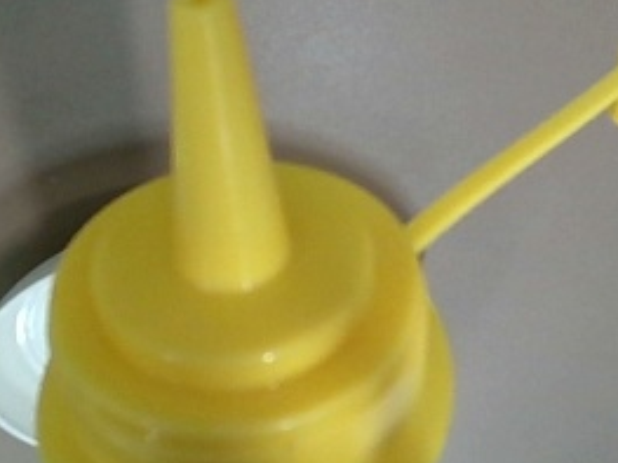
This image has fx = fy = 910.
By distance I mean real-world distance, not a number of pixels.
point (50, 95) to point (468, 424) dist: 34 cm
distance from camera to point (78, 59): 30 cm
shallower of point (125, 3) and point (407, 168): point (125, 3)
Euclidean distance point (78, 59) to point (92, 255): 22 cm
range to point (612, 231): 41 cm
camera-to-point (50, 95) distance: 31 cm
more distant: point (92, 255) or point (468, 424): point (468, 424)
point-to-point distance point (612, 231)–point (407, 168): 11 cm
